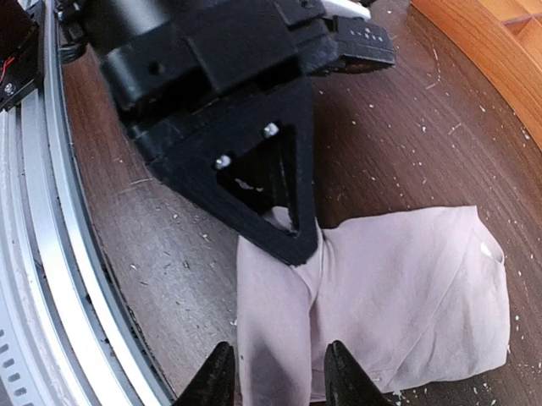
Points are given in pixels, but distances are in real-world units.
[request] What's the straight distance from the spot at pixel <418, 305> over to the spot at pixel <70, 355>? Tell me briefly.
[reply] Around 8.1in, point to point.
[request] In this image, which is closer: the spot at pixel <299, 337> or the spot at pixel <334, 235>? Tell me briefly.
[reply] The spot at pixel <299, 337> is in front.
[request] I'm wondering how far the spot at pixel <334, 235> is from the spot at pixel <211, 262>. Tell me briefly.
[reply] Straight line: 2.6in.
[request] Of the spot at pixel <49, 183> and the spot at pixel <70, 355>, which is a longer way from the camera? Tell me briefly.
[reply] The spot at pixel <49, 183> is farther.
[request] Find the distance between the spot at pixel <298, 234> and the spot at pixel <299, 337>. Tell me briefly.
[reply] 1.8in
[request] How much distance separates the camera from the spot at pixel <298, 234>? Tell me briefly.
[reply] 4.9in from the camera.
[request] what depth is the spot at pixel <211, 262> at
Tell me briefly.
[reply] The spot at pixel <211, 262> sits about 5.9in away.
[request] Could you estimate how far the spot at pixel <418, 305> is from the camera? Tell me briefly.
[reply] 5.2in from the camera.
